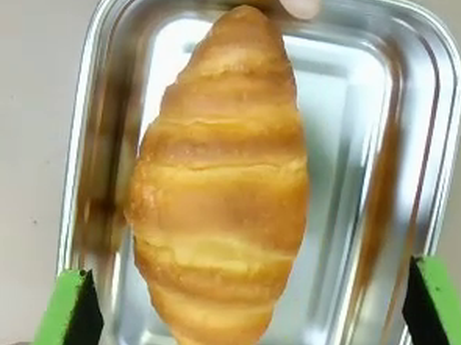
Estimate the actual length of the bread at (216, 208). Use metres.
0.124

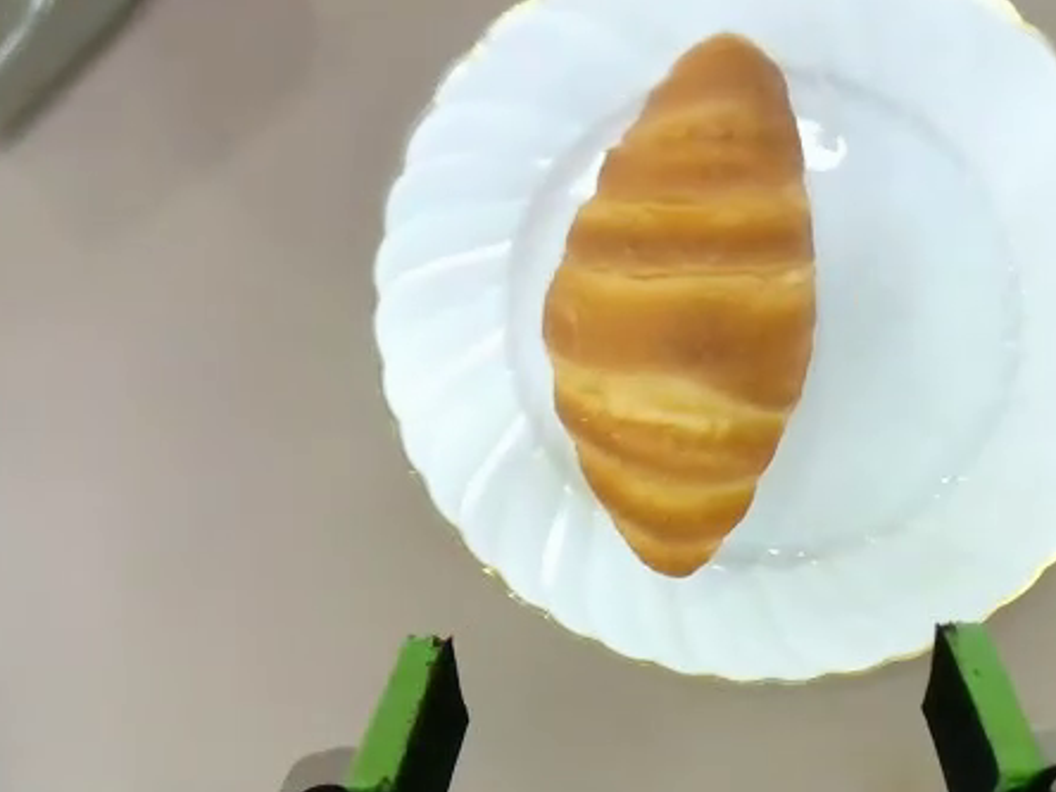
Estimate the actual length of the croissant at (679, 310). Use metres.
0.125

